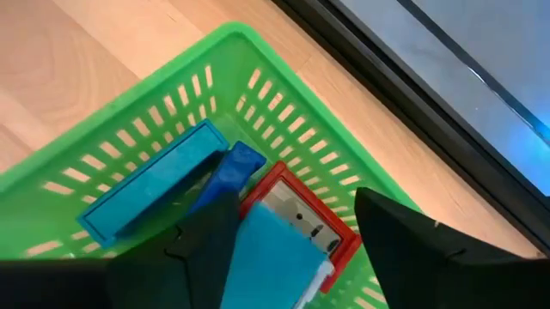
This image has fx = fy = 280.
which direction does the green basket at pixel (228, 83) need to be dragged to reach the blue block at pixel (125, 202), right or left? Left.
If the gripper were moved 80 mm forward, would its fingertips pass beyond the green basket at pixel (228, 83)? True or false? True.
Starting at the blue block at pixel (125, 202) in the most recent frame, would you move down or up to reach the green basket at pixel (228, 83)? Up.
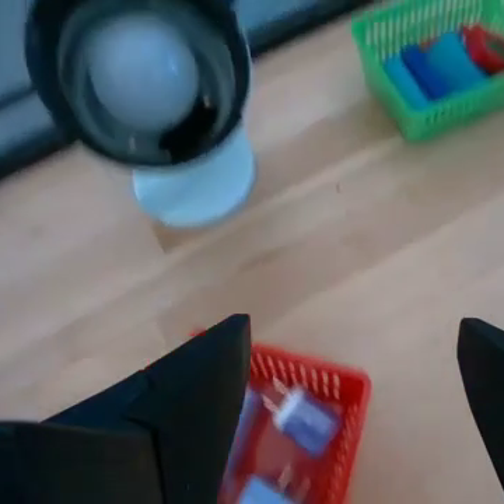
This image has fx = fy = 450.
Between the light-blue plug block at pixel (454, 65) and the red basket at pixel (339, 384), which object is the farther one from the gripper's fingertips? The light-blue plug block.
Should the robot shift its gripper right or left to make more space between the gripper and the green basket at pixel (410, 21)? Left.
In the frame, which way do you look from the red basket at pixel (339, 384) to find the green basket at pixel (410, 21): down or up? Up.
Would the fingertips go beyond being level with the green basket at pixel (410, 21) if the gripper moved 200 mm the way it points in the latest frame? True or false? False.
